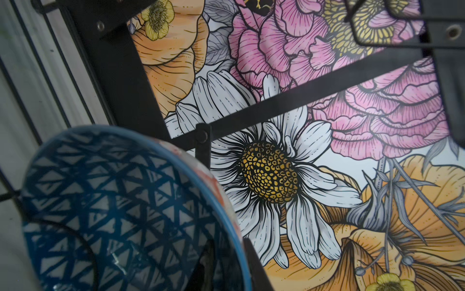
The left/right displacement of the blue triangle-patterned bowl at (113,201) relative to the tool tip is 7.6 cm left.
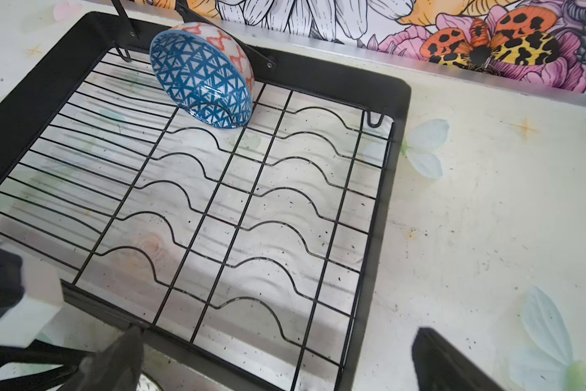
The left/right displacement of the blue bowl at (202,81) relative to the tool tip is 9.0 cm left.
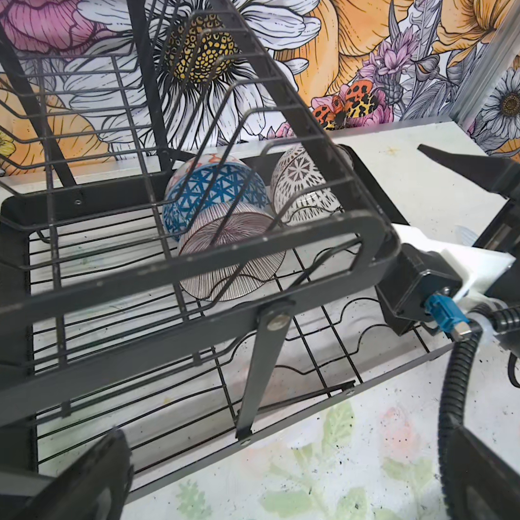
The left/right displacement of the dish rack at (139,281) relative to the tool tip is 3.0 cm left.
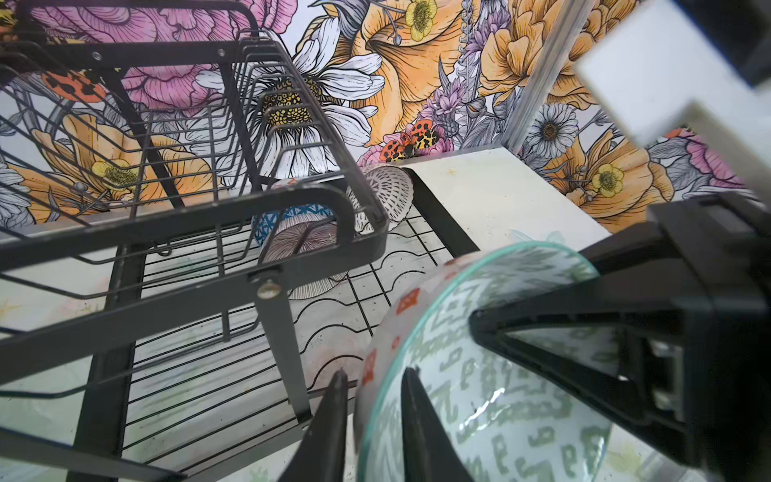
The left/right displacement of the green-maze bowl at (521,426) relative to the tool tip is 7.1 cm right.
